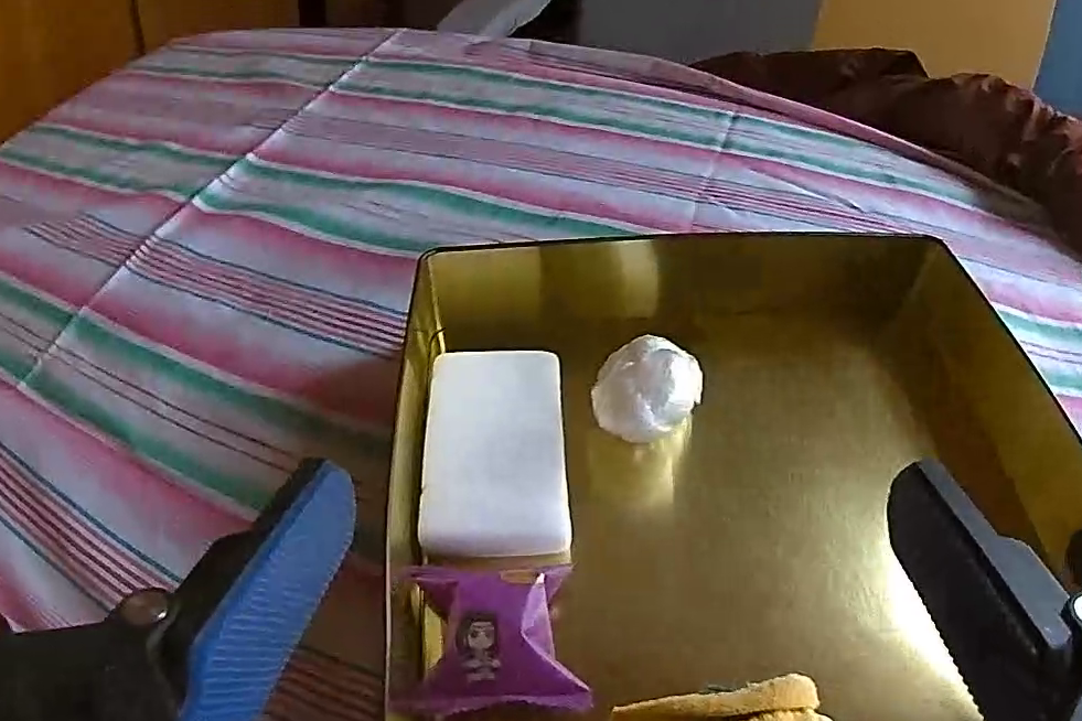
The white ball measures 0.044 m across.
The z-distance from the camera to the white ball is 0.269 m.
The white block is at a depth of 0.265 m.
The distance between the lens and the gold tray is 0.303 m.
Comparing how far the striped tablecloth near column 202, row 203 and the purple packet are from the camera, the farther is the striped tablecloth.
